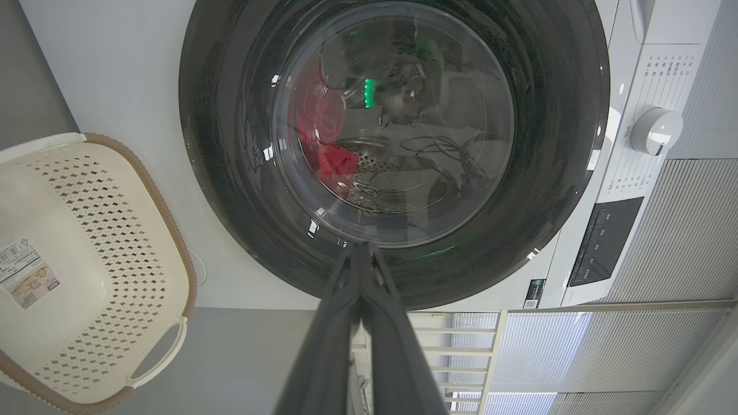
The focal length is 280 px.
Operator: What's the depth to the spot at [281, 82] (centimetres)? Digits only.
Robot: 31.6
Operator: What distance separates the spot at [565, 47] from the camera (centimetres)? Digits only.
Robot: 24.1
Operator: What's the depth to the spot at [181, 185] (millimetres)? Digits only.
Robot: 384
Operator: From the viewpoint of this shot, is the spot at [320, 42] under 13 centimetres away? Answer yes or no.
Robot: no
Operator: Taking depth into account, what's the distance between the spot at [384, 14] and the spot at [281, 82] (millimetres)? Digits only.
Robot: 133
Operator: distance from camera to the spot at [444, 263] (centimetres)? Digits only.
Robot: 37.4
